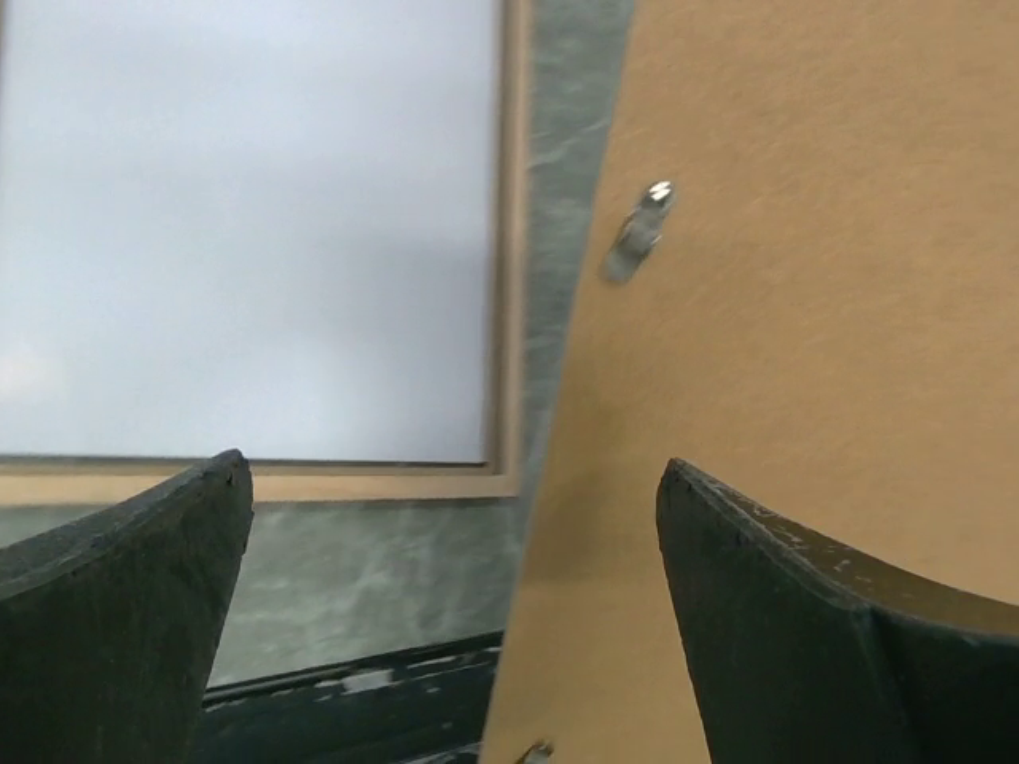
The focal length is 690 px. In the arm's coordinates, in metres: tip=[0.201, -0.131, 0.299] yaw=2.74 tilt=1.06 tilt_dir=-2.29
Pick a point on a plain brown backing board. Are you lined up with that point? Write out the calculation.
Plain brown backing board: pixel (874, 335)
Where the gripper would land if lowered vertically: (223, 451)
Gap right in the picture ≈ 0.087 m
Gap up in the picture ≈ 0.031 m
Picture right, in the arm's axes = (cos(yaw), sin(yaw)) = (cos(2.74), sin(2.74)) = (-0.920, 0.391)
Picture up, in the arm's axes = (-sin(yaw), cos(yaw)) = (-0.391, -0.920)
Move = gap right × picture right + gap up × picture up = 0.087 × (-0.920, 0.391) + 0.031 × (-0.391, -0.920) = (-0.092, 0.005) m
Goal = tip + move = (0.201, -0.131) + (-0.092, 0.005) = (0.109, -0.126) m
Distance to move = √((-0.092)² + 0.005²) = 0.092 m
Lined up (within 0.02 m)? 0.092 ≥ 0.02, so no
